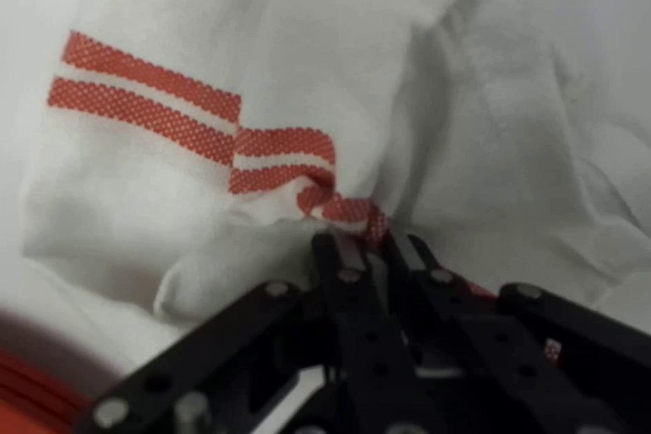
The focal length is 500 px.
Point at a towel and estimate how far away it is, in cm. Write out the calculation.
Pixel: (299, 93)
Edge pixels: (36, 141), (642, 141)
Span in pixels = 642 - 36 = 606 px
Physical span ≈ 18.6 cm
Depth = focal length × physical span / span in pixels = 500 × 18.6 / 606 = 15.3 cm
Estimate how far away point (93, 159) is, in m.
0.152
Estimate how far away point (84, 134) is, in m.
0.150
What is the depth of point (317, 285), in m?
0.134
